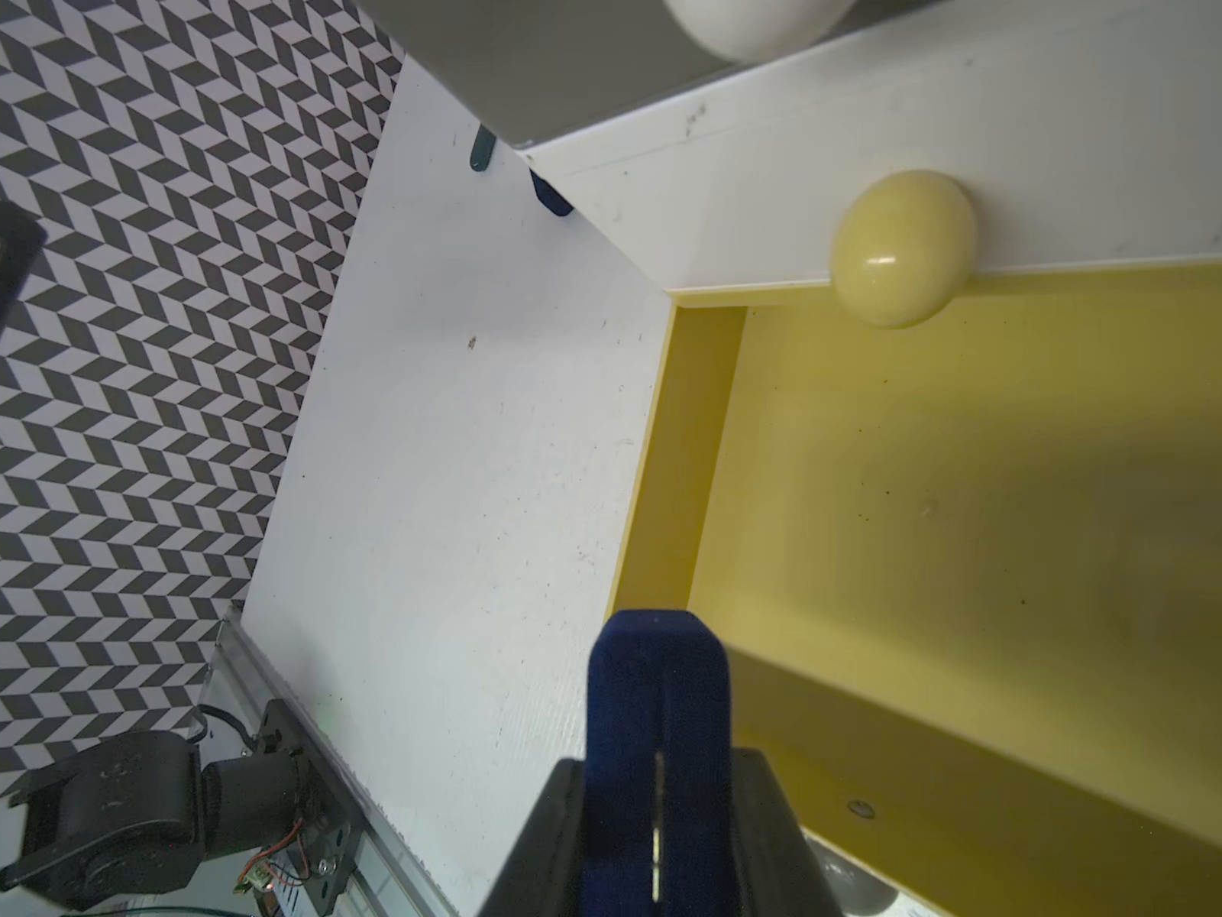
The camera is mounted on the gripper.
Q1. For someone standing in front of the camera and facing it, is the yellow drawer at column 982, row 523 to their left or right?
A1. Left

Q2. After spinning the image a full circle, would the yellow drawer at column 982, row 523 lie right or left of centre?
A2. Right

